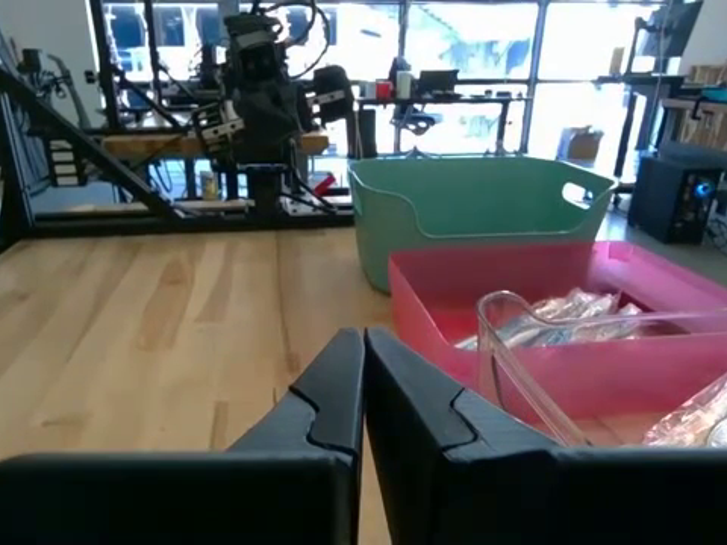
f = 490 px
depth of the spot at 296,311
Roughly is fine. That's 50 centimetres.
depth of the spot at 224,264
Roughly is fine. That's 62 centimetres.
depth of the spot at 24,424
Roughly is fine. That's 33 centimetres.
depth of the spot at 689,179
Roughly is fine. That's 318 centimetres.
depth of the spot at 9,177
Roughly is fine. That's 64 centimetres.
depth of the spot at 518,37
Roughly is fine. That's 432 centimetres.
